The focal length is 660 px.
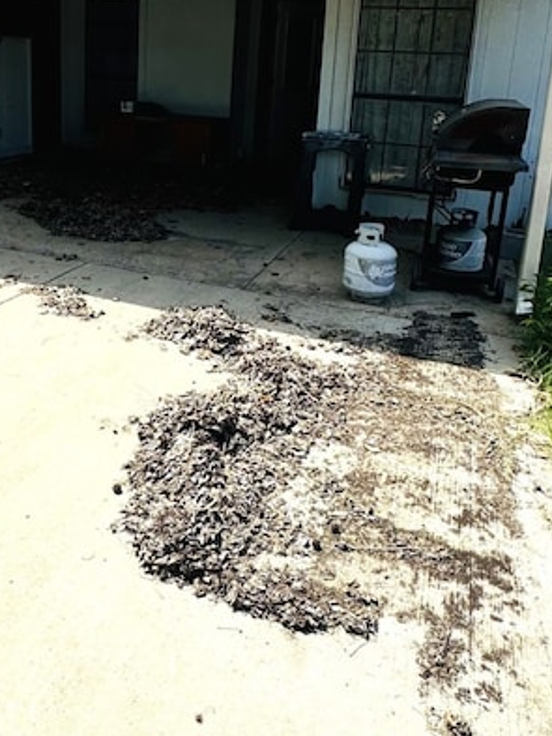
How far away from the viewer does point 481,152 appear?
14.2ft

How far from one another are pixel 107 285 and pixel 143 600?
2.77 meters

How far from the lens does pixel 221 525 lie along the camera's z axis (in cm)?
242

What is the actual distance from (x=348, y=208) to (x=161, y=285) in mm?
2274

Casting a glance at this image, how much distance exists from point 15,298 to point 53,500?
82.6 inches

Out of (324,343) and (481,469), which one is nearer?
(481,469)

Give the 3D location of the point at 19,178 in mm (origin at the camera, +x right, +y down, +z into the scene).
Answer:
(-3101, -2276, 7391)

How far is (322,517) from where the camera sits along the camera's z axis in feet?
8.34

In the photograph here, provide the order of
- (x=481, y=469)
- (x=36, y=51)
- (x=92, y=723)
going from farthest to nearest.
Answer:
(x=36, y=51), (x=481, y=469), (x=92, y=723)

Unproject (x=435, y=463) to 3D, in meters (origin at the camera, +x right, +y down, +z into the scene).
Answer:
(0.64, 0.35, 2.93)

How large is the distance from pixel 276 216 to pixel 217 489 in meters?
4.54

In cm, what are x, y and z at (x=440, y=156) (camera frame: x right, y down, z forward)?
(111, -144, 434)

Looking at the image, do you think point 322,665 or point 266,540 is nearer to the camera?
point 322,665

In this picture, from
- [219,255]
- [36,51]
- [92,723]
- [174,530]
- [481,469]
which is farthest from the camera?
[36,51]

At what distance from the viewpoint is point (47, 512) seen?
7.96 feet

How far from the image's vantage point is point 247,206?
6.96 meters

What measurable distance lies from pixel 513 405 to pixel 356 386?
0.75 m

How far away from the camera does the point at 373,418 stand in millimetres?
3201

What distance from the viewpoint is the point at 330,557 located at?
2.38 meters

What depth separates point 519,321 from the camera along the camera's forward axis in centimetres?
447

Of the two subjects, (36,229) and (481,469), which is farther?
(36,229)

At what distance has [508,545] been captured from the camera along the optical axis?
2529mm

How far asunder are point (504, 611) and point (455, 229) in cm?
310
